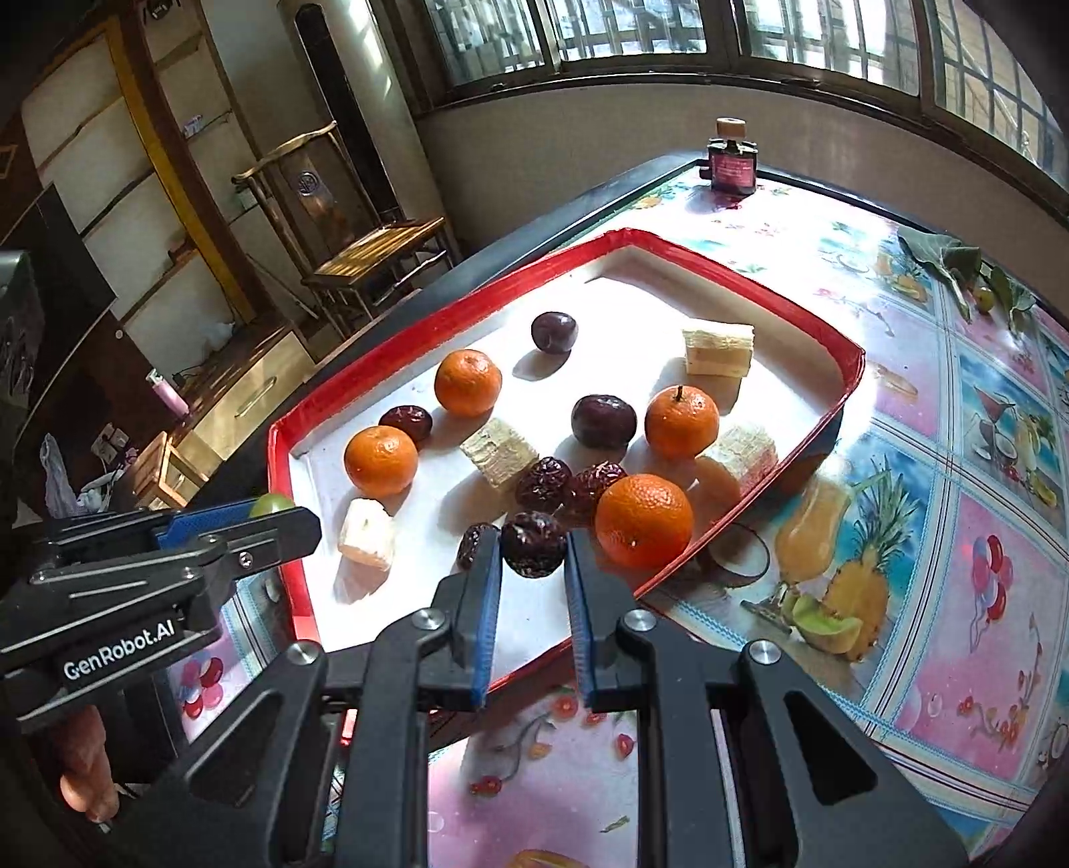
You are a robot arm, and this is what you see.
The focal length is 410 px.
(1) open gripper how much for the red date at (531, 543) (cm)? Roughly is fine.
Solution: 2 cm
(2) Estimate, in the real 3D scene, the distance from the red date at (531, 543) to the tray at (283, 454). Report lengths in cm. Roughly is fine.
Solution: 19 cm
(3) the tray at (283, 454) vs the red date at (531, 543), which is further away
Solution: the tray
